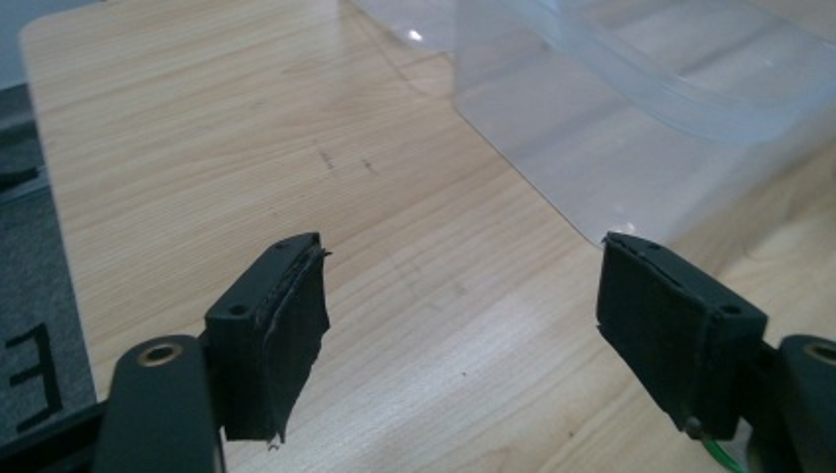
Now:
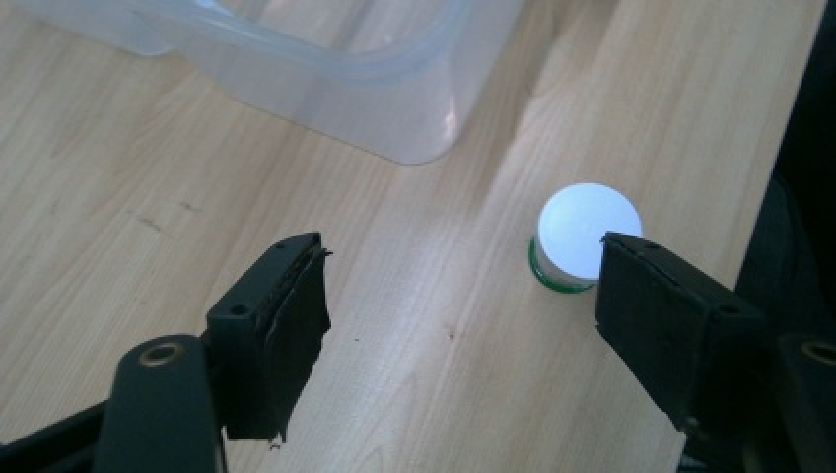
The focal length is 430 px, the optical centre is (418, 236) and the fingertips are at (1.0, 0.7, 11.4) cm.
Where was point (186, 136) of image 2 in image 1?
[400, 116]
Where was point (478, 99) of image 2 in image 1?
[686, 231]
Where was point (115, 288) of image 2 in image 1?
[259, 189]
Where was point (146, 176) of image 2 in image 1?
[347, 125]
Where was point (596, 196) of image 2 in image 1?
out of view
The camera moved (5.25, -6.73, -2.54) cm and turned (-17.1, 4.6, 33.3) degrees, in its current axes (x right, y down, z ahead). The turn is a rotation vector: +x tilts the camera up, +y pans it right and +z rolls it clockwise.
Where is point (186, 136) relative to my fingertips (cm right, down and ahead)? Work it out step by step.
In image 1: (400, 116)
Lens distortion: small
Corrected for the turn = (400, 116) rotated by (17.1, -4.6, -33.3) degrees = (250, 12)
Parallax in y = 12 − 136 = -124 px
Pixels from centre = 12 − 236 = -224 px
Depth = (focal length × move down − pixels from centre × move ahead) / parallax = (430 × (-6.73) − (-224) × (-2.54)) / (-124) = (-2893.9 − 568.96) / (-124) = -3462.86 / (-124) = 27.9 cm
Right of the camera ≈ -15.2 cm
Down from the camera ≈ -6.6 cm
From the fingertips = (right, down, depth) − fingertips = (-15.2, -6.6, 27.9) − (1.0, 0.7, 11.4) = (-16.2, -7.3, 16.5) cm
Would closing now pinch that exact spot? no
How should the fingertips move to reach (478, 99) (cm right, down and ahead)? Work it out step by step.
In image 1: (686, 231)
Lens distortion: small
Corrected for the turn = (686, 231) rotated by (17.1, -4.6, -33.3) degrees = (580, -41)
Parallax in y = -41 − 99 = -140 px
Pixels from centre = -41 − 236 = -277 px
Depth = (focal length × move down − pixels from centre × move ahead) / parallax = (430 × (-6.73) − (-277) × (-2.54)) / (-140) = (-2893.9 − 703.58) / (-140) = -3597.48 / (-140) = 25.7 cm
Right of the camera = (x − centre x) × depth / focal length = (478 − 418) × 25.7 / 430 = 3.6 cm
Down from the camera = (y − centre y) × depth / focal length = (99 − 236) × 25.7 / 430 = -8.2 cm
From the fingertips = (right, down, depth) − fingertips = (3.6, -8.2, 25.7) − (1.0, 0.7, 11.4) = (2.6, -8.9, 14.3) cm
Would closing now pinch that exact spot? no
